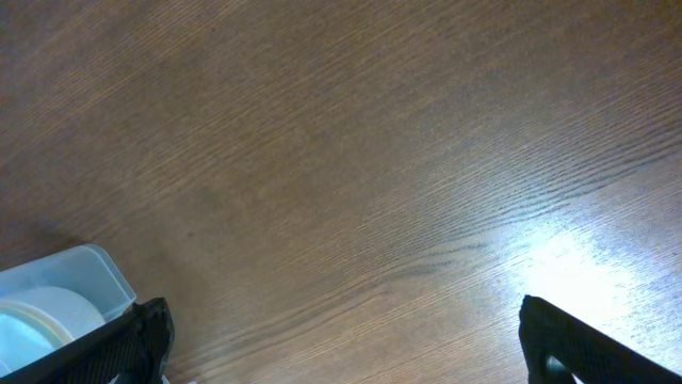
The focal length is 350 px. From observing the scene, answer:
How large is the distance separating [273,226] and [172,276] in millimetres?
112

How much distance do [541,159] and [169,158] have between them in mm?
316

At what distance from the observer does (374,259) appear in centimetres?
30.9

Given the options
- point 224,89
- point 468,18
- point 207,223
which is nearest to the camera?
point 468,18

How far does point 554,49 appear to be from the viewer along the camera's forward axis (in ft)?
0.87

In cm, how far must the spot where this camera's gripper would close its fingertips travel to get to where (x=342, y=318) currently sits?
24.4

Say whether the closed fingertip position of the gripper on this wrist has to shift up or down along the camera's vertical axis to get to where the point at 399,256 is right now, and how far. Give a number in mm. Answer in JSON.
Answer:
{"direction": "down", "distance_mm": 24}

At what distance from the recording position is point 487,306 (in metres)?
0.31

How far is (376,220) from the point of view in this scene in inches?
11.89

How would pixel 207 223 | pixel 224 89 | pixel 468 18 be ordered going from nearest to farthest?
pixel 468 18, pixel 224 89, pixel 207 223

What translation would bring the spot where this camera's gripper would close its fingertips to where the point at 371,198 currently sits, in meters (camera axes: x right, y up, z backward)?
(0.029, 0.028, -0.204)

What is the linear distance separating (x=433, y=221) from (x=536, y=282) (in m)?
0.11

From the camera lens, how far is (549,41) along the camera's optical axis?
26.5cm

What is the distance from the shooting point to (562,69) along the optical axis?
0.27m

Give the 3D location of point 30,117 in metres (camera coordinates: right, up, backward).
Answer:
(-0.272, 0.064, -0.303)

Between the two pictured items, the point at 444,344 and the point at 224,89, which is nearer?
the point at 224,89

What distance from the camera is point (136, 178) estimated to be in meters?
0.31

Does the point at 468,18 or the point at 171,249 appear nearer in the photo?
the point at 468,18

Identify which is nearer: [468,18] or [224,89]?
[468,18]

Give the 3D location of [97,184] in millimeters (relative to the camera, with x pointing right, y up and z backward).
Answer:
(-218, 6, -311)

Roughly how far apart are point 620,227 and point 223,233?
345 millimetres

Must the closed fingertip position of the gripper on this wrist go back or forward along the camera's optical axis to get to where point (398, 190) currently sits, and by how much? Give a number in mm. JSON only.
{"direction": "forward", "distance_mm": 201}

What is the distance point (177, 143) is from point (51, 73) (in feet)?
0.40

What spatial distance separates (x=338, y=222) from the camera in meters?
0.30

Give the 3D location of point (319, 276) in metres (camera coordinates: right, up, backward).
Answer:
(-0.017, -0.079, -0.316)

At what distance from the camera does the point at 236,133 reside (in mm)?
295

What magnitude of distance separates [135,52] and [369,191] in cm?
22.7
